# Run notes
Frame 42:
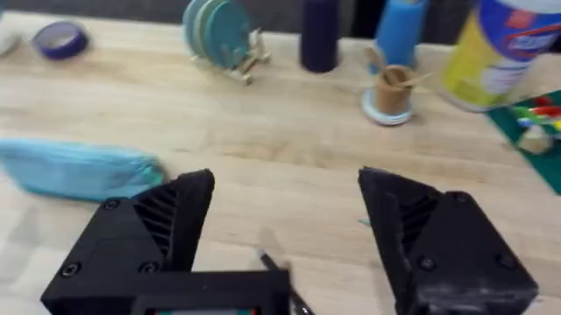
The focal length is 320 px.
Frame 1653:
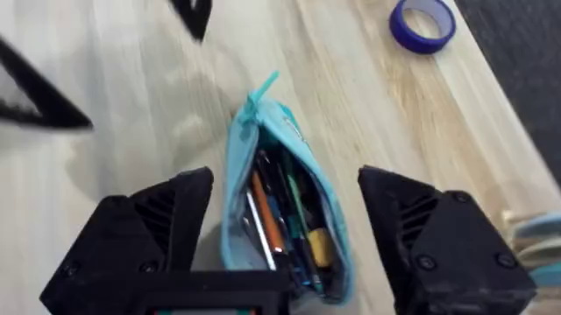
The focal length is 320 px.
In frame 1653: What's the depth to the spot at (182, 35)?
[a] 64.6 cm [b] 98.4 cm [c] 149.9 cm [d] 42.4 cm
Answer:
[d]
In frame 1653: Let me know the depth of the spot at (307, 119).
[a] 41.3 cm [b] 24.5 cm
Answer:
[a]
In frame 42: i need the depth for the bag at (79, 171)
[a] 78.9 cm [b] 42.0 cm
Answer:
[b]
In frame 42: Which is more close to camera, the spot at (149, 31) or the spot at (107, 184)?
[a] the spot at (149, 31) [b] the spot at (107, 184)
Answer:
[b]
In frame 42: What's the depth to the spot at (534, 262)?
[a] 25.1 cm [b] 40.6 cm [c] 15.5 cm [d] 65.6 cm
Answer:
[b]
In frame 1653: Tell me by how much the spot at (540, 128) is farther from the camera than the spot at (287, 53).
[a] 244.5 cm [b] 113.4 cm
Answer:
[b]
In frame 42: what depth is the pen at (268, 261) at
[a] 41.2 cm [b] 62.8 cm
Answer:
[a]
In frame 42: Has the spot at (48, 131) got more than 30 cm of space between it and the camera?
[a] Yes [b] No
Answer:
[a]
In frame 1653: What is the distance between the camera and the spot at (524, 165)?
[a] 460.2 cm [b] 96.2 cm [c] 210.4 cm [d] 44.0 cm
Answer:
[d]
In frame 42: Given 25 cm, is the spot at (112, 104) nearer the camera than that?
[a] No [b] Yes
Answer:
[a]
